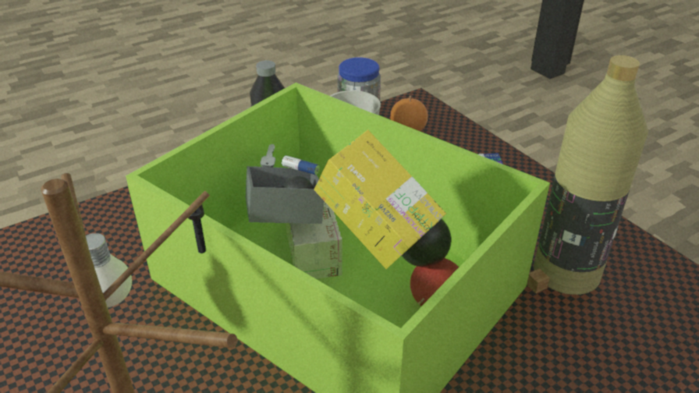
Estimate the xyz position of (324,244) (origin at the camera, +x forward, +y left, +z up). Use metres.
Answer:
(0.848, 0.032, -0.062)

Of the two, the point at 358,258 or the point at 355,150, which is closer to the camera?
the point at 355,150

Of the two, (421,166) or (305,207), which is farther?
(421,166)

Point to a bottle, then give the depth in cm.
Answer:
[592, 181], 75.7 cm

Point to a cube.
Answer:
(537,281)

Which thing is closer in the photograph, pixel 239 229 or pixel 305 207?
pixel 305 207

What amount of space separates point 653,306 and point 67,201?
2.345ft

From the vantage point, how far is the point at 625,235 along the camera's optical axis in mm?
959

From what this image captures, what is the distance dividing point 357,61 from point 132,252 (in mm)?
502

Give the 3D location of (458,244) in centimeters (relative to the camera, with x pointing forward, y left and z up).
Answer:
(90.6, -14.9, -6.6)

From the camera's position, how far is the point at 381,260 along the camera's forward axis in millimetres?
736

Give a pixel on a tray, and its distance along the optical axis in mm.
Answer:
(281, 199), 797 mm

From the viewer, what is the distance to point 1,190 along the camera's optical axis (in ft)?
8.212

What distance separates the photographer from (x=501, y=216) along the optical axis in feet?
2.731

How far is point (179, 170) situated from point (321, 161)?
0.242m

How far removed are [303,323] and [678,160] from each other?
7.973 feet

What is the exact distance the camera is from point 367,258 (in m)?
0.914

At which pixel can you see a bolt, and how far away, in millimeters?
(198, 230), 581 millimeters

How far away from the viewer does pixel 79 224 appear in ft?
1.587

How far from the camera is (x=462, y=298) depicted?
2.217 feet

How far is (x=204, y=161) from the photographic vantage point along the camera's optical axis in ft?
2.846
